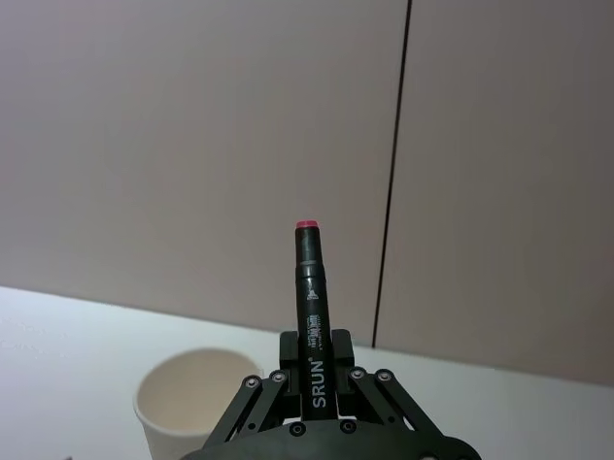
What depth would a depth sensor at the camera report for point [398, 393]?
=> 142 mm
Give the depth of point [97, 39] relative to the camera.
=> 458 mm
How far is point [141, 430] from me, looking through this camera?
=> 370 mm
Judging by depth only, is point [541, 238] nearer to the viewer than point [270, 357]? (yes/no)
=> yes
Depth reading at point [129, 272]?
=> 560 mm
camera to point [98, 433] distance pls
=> 366 mm
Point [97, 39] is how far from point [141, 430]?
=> 446 mm
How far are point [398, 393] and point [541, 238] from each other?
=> 339 mm
